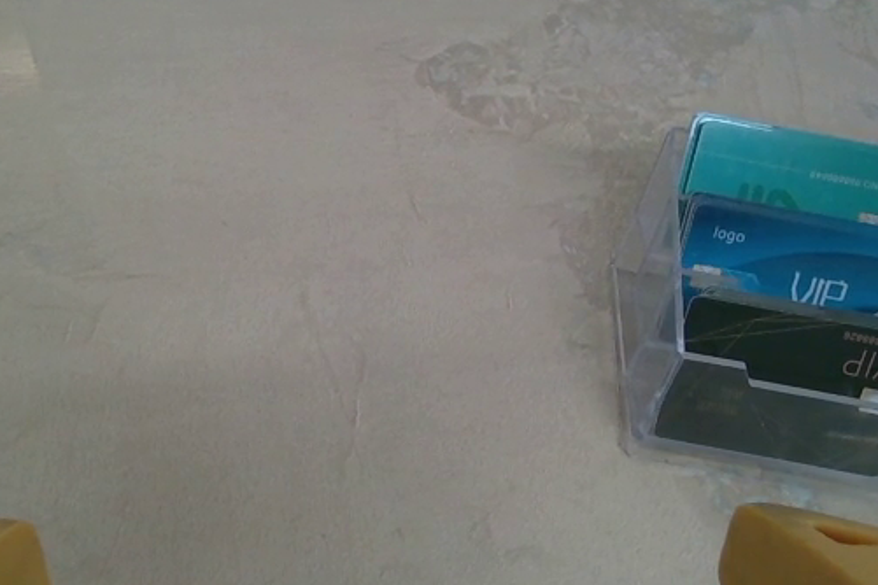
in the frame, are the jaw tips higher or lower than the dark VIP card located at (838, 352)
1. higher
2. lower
2.
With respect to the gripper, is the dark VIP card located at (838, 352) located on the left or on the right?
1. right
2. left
1.
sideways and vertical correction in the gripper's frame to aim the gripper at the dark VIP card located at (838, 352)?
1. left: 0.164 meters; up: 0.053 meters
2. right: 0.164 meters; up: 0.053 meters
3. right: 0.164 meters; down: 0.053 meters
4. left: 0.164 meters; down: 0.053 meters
3.
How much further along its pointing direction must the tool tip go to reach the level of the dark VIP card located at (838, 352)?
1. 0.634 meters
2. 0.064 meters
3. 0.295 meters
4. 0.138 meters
4.
